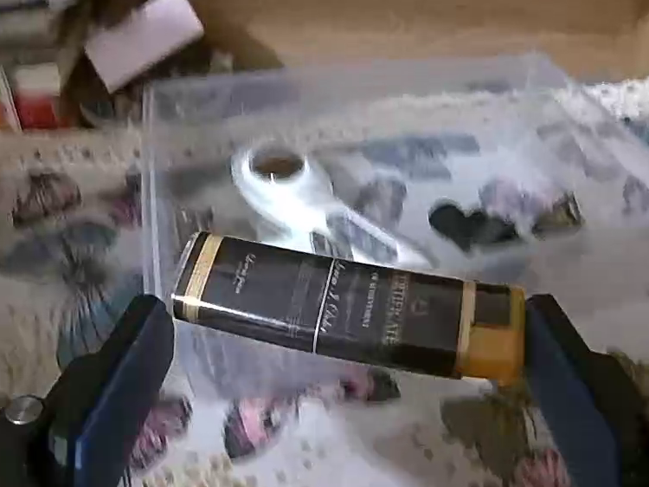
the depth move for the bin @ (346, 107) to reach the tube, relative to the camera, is closer
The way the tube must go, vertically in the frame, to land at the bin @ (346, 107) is up.
